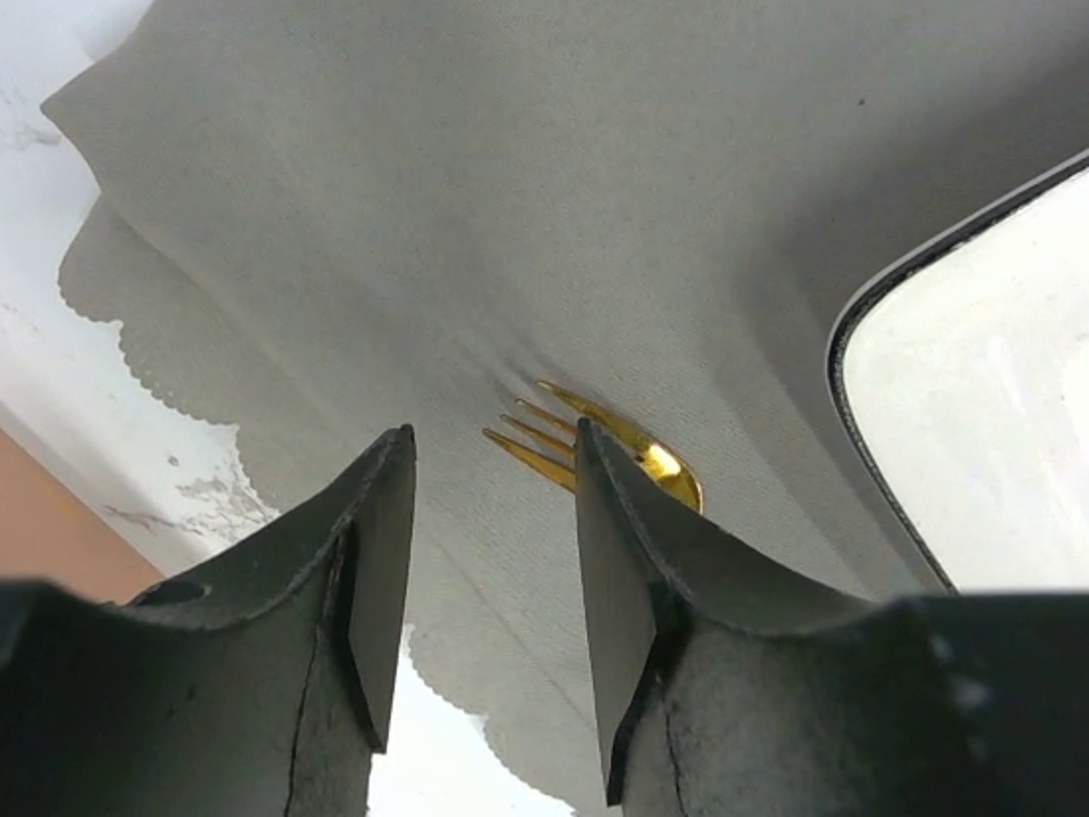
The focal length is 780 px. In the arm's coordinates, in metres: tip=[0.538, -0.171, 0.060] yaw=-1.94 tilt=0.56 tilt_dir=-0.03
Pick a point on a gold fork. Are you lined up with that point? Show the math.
Gold fork: pixel (554, 468)
Where the gripper would land: (523, 377)
Offset right in the image ≈ 0.007 m
Offset up in the image ≈ -0.024 m
Image right, in the arm's axes = (cos(yaw), sin(yaw)) = (cos(-1.94), sin(-1.94)) = (-0.361, -0.933)
Image up, in the arm's axes = (-sin(yaw), cos(yaw)) = (0.933, -0.361)
Move = offset right × image right + offset up × image up = 0.007 × (-0.361, -0.933) + (-0.024) × (0.933, -0.361) = (-0.025, 0.002) m
New position = tip + move = (0.538, -0.171) + (-0.025, 0.002) = (0.513, -0.169) m
Distance to move = √((-0.025)² + 0.002²) = 0.025 m
Lined up (within 0.02 m)? 0.025 ≥ 0.02, so no
